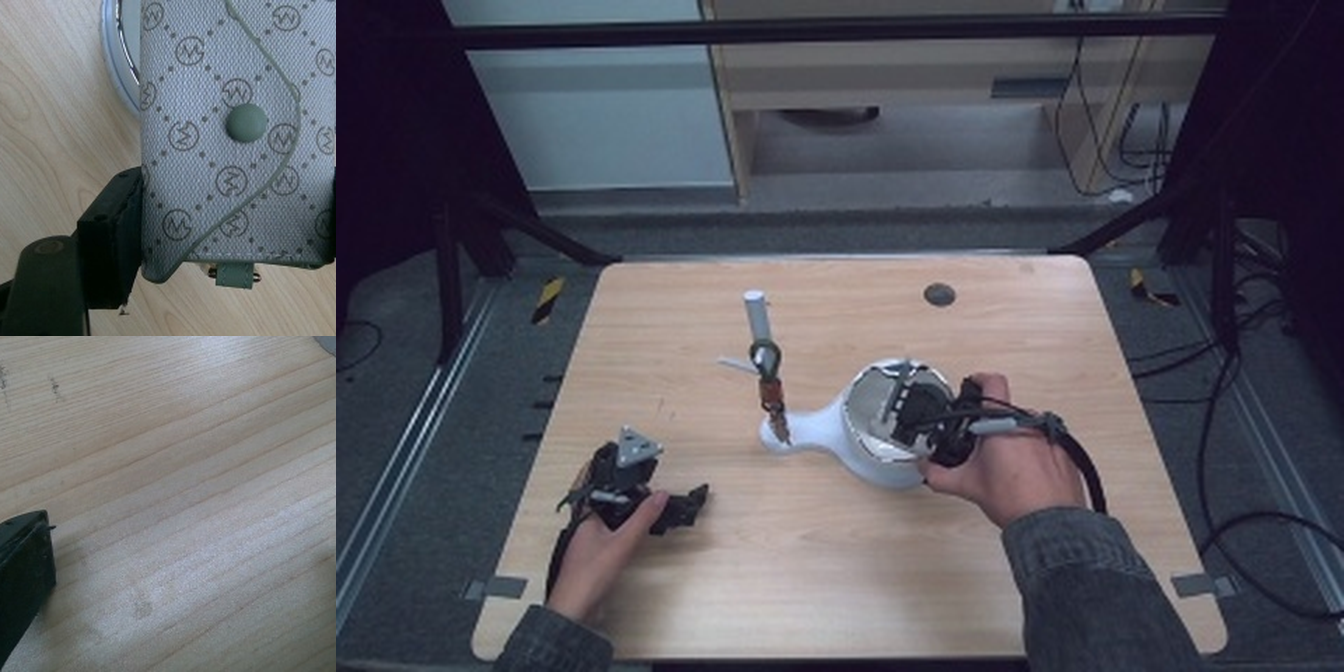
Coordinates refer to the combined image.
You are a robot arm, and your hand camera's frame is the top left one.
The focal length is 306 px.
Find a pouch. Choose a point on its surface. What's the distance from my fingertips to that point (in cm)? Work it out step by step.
Where the fingertips would meet: at (233, 185), depth ~ 11.2 cm
Pouch: at (238, 126), depth ~ 8.0 cm
Forward = object depth - fingertip depth = 8.0 - 11.2 = -3.2 cm
Right of the fingertips ~ -0.1 cm
Down from the fingertips ~ -1.7 cm
Total distance = sqrt(forward**2 + right**2 + down**2) = sqrt((-3.2)**2 + (-0.1)**2 + (-1.7)**2) = 3.6 cm
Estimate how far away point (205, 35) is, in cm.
8.1
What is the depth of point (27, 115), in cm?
18.2
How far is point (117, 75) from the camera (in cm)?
18.6
